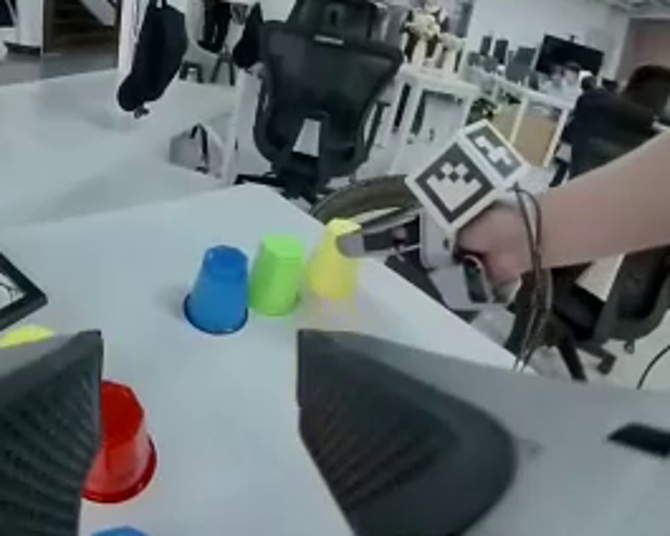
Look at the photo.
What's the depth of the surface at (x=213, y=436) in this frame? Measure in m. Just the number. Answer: 0.325
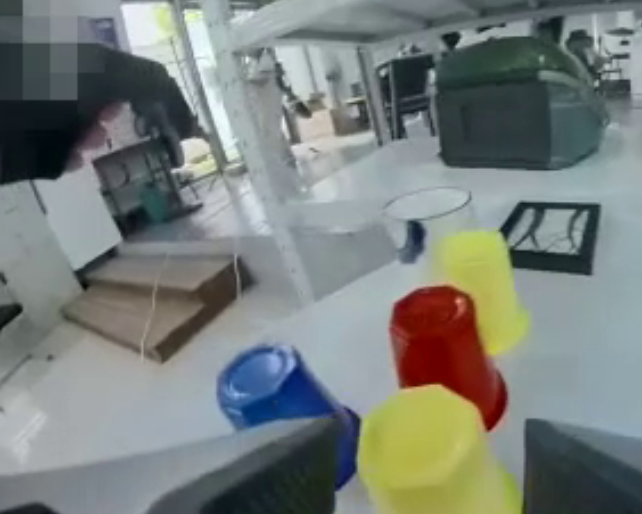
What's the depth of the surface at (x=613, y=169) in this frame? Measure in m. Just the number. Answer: 0.446
